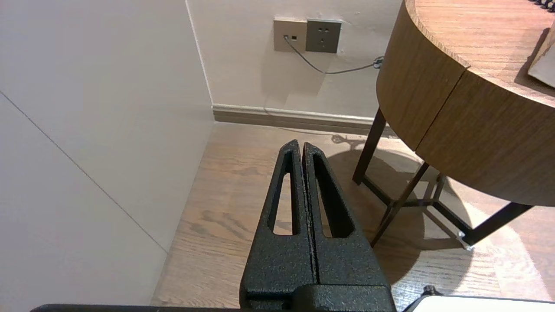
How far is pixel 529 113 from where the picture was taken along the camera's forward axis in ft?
0.988

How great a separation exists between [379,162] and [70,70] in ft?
2.914

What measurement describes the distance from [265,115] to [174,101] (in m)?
0.357

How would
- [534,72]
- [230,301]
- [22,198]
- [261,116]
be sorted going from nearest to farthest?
[534,72] → [22,198] → [230,301] → [261,116]

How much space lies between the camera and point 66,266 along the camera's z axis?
499mm

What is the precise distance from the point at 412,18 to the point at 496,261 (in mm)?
748

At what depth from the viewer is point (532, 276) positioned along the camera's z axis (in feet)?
2.425

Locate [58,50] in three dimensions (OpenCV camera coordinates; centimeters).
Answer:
(-33.9, -16.8, 43.6)

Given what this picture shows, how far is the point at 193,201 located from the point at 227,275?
0.269m

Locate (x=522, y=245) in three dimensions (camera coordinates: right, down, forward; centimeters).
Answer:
(68.3, 24.3, 78.3)

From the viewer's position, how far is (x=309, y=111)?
3.345 feet

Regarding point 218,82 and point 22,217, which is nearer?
point 22,217

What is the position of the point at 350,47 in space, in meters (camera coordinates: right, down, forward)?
(0.204, -0.313, 0.793)

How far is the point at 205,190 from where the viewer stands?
95.6 centimetres

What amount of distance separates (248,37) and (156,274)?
728 mm

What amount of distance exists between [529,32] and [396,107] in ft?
0.557

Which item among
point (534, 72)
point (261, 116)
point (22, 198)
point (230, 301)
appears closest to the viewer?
point (534, 72)

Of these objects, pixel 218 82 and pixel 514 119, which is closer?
pixel 514 119

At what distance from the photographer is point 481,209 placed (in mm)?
865

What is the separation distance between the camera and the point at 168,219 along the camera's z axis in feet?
2.797

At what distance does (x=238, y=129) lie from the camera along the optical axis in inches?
44.04

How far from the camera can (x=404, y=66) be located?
0.393m

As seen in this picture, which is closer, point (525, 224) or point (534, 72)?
point (534, 72)
